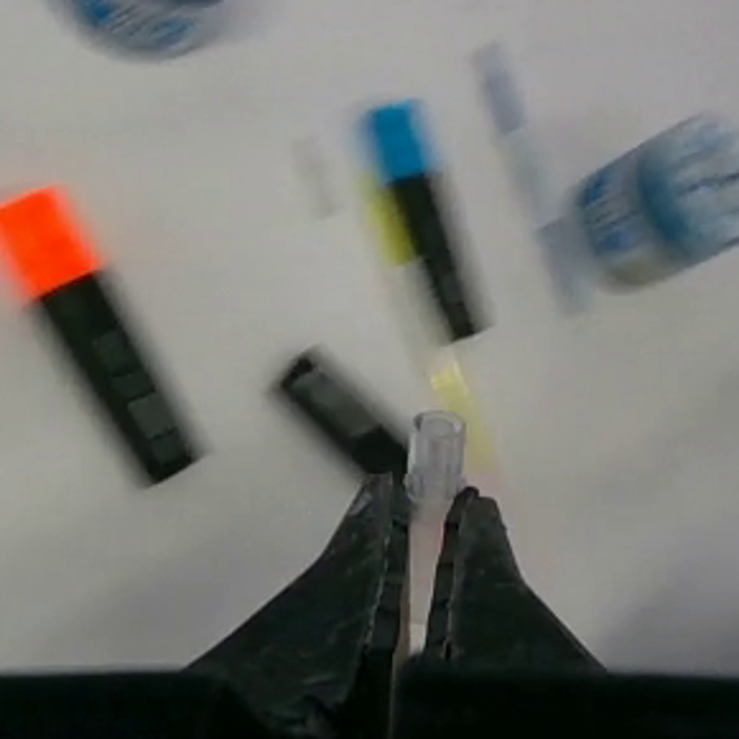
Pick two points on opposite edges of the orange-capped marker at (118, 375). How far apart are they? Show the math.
Physical size: about 10.7 cm
Opposite edges: (17, 199), (173, 471)
Size in pixels = sqrt((173 - 17)^2 + (471 - 199)^2) = 314 px
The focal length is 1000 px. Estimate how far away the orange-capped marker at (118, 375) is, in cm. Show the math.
Distance = focal length * physical size / size in pixels = 1000 * 10.7 / 314 = 34.1 cm
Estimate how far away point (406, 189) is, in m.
0.455
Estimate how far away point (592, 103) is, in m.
0.557
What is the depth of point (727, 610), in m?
0.519
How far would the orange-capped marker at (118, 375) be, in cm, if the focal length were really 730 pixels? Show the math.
Distance = focal length * physical size / size in pixels = 730 * 10.7 / 314 = 24.9 cm
